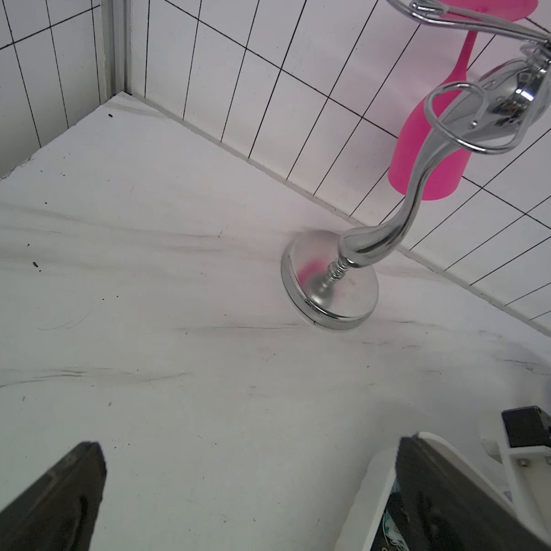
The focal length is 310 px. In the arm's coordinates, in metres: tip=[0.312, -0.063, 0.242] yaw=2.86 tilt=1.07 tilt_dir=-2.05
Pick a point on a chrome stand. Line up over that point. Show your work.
Chrome stand: pixel (329, 291)
Spot straight below the gripper: (154, 474)
Gap right in the image: about 0.200 m
Gap up in the image: about 0.198 m
Image right, in the arm's axes = (cos(yaw), sin(yaw)) = (cos(2.86), sin(2.86)) = (-0.961, 0.278)
Image up, in the arm's axes = (-sin(yaw), cos(yaw)) = (-0.278, -0.961)
Move = gap right * image right + gap up * image up = 0.200 * (-0.961, 0.278) + 0.198 * (-0.278, -0.961) = (-0.247, -0.135) m
Target = tip + move = (0.312, -0.063) + (-0.247, -0.135) = (0.065, -0.198) m
Distance to move = sqrt((-0.247)^2 + (-0.135)^2) = 0.281 m
Lined up already (within 0.02 m)? 0.281 >= 0.02, so no
